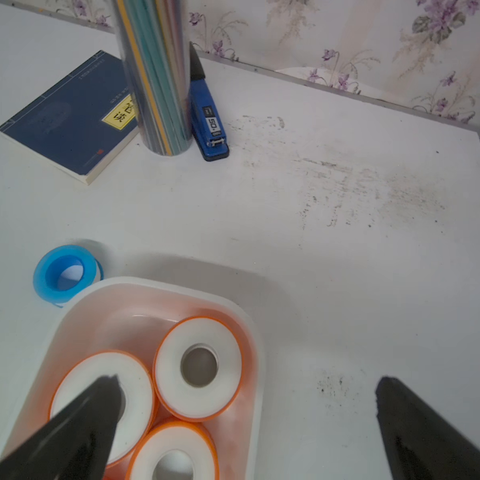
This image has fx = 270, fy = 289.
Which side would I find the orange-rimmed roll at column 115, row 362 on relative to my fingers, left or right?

left

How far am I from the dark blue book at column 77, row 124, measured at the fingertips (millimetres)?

373 mm

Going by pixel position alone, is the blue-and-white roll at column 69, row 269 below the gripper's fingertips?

no

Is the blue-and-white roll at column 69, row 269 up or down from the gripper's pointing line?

down

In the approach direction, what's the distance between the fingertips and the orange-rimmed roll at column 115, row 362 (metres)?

0.079 m

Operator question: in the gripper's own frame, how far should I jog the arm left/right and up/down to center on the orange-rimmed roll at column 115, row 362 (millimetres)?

left: 96 mm, down: 81 mm

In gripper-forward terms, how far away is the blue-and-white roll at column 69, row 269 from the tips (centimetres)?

17.2 cm

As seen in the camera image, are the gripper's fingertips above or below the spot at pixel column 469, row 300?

below

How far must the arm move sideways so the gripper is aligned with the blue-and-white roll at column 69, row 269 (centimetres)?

left: 17.9 cm

